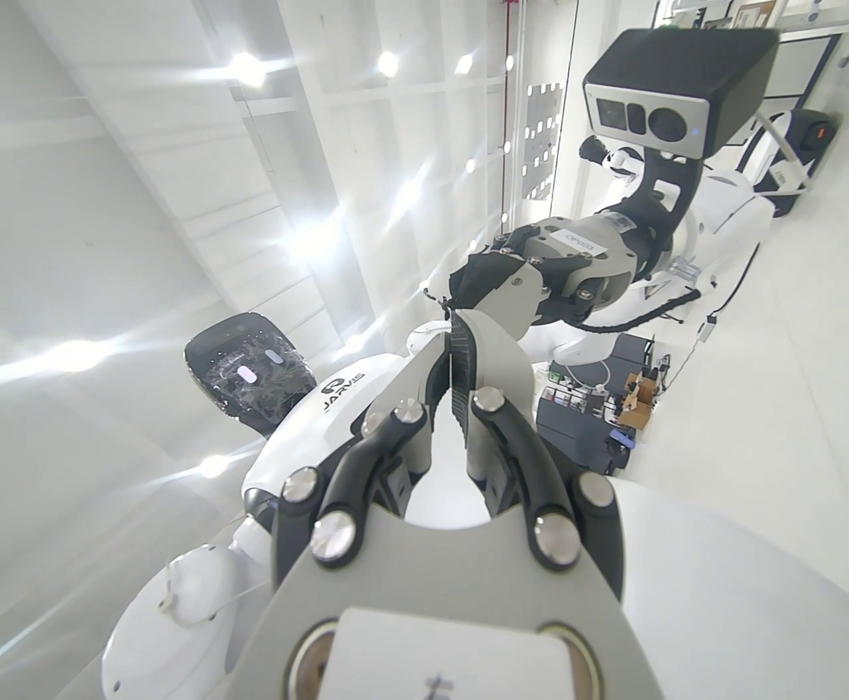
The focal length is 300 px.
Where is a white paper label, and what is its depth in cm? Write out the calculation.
Pixel: (385, 655)
Edges: (331, 653), (568, 653)
Size in the image = 568 - 331 = 237 px
Actual size: about 3.7 cm
Distance from the camera = focal length * actual size / size in the image = 300 * 3.7 / 237 = 4.7 cm
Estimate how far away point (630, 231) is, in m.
0.202
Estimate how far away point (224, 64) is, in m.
3.262
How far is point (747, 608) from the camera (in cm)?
22.7
